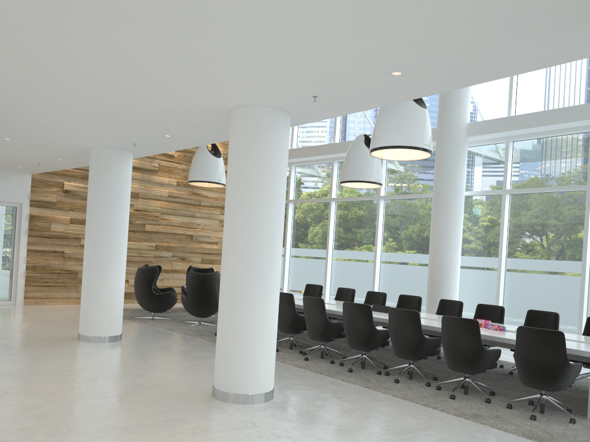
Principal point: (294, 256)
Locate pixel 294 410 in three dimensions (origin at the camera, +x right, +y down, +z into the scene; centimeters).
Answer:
(-1, 156, 517)

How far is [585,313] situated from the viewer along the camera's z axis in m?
9.33

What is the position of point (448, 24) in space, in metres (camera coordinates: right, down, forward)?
(0.98, -1.48, 3.26)

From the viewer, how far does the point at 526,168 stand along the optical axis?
33.9 feet

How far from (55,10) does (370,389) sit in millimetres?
4975

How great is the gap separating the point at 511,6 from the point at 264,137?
9.21ft

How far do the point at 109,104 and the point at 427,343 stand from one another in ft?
15.6

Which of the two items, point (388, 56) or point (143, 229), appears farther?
point (143, 229)

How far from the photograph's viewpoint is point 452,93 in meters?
10.6

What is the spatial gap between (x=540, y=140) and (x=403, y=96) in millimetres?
6717

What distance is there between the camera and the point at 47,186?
12.3 meters

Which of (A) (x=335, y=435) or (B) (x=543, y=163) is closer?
(A) (x=335, y=435)

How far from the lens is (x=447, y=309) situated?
8940 millimetres

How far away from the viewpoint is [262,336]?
17.5 ft

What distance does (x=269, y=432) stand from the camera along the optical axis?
4.49m

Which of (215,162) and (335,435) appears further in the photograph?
(215,162)

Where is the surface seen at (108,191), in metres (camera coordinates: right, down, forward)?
(-2.95, -1.02, 8.06)

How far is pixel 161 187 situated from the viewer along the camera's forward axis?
14232 mm

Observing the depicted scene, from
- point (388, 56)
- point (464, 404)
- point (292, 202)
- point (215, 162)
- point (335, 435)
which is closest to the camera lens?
point (388, 56)

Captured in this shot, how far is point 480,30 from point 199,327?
26.6ft

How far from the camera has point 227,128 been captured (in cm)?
637

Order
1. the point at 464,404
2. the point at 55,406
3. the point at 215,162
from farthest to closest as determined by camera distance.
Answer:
the point at 215,162
the point at 464,404
the point at 55,406

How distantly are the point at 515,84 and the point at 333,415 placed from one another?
28.0 feet
